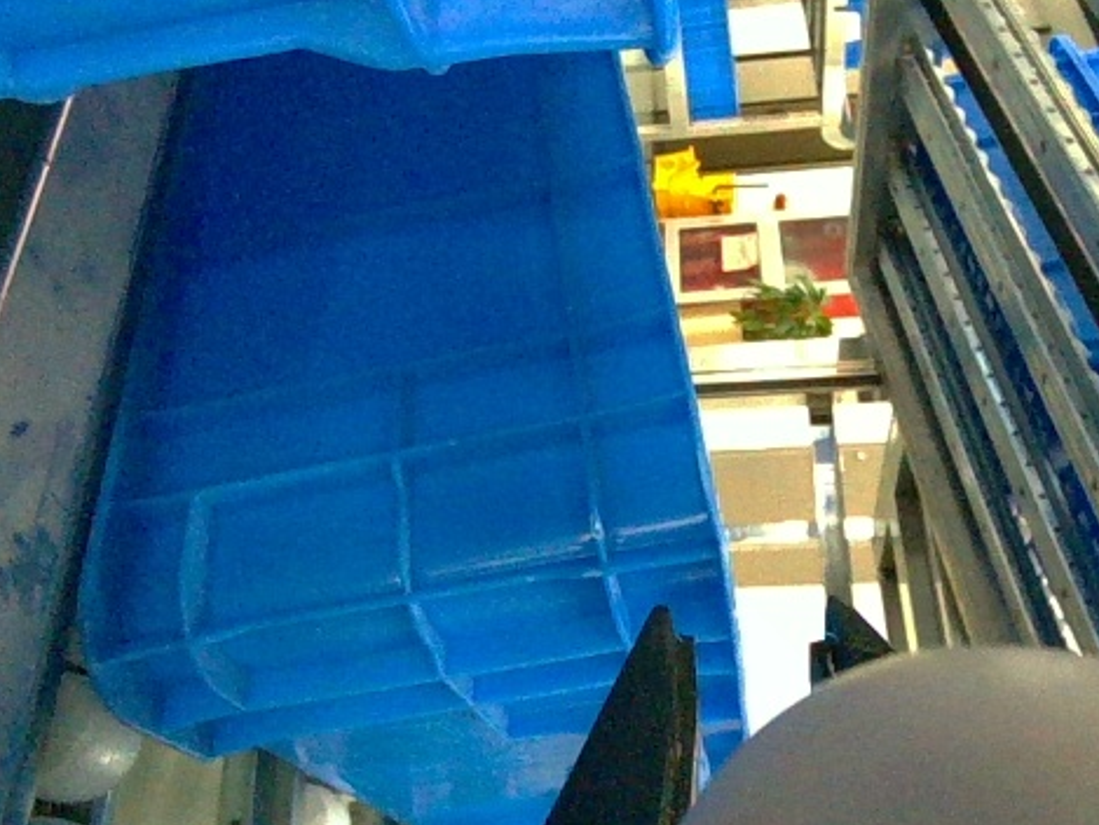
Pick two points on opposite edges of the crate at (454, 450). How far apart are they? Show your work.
Real size ≈ 16.0 cm
Edge pixels: (106, 478), (697, 432)
Size in the image = sqrt((697 - 106)^2 + (478 - 432)^2) = 593 px
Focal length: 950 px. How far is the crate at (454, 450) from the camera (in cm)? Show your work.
Distance = focal length * real size / size in the image = 950 * 16.0 / 593 = 25.6 cm
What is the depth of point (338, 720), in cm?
28.7
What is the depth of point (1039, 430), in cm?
97.2
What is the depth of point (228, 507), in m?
0.248
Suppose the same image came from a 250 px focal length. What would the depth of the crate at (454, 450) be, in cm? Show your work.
Distance = focal length * real size / size in the image = 250 * 16.0 / 593 = 6.7 cm
